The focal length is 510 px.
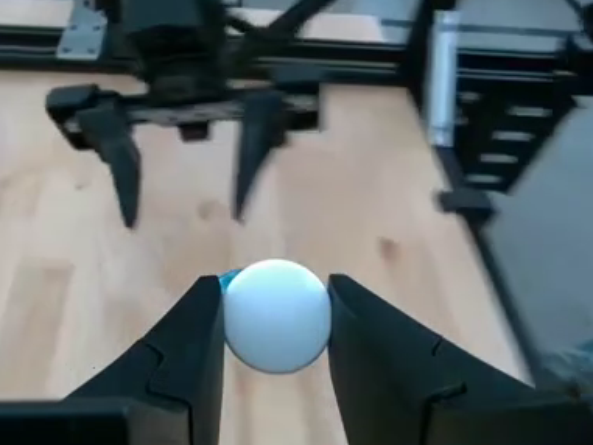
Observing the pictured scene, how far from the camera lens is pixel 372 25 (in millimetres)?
748

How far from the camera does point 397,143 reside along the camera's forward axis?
59.6 cm

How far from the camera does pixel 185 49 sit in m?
0.297

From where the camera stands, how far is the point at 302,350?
9.6 cm

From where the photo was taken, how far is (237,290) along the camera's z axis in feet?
0.309

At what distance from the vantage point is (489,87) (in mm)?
690

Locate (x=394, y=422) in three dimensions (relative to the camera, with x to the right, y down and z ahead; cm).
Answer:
(1.3, 2.7, 7.3)

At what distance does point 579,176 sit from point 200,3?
1.976 metres

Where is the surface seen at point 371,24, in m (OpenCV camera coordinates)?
(0.107, -0.292, 0.751)

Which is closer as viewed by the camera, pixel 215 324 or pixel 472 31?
pixel 215 324

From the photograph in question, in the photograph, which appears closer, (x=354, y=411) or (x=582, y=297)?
(x=354, y=411)

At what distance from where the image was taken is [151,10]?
0.872ft

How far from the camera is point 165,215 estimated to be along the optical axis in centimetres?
47.0

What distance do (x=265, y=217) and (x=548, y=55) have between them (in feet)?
1.659

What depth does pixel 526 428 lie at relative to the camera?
0.047 m

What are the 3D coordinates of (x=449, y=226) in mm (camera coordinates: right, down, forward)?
(148, 3, 525)

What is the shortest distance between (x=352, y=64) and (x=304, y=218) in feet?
0.879

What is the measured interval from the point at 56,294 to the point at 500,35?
103.71 inches

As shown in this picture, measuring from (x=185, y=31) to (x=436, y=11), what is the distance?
409mm

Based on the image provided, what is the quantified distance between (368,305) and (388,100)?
59.0cm

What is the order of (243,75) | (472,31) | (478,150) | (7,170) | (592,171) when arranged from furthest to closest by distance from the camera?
(472,31)
(592,171)
(478,150)
(243,75)
(7,170)

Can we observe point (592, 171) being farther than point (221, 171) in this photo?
Yes

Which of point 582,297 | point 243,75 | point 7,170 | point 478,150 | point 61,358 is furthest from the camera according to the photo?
point 582,297
